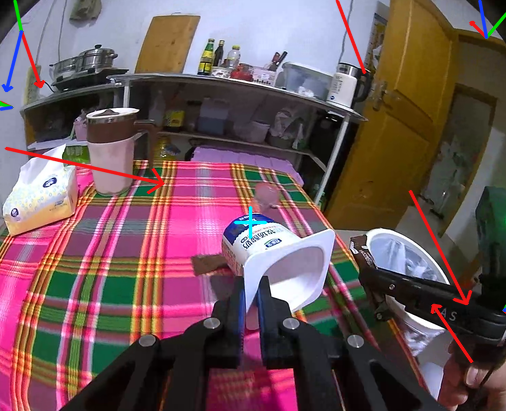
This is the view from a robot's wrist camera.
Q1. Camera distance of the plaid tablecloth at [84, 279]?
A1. 160mm

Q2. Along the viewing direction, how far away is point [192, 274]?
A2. 208mm

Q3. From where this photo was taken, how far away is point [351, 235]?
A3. 1286mm

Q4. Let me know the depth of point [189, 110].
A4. 1068mm

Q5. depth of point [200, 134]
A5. 1110mm

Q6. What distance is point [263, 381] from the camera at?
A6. 126mm

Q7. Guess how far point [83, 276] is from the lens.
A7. 162mm

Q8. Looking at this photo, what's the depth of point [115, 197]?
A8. 292mm

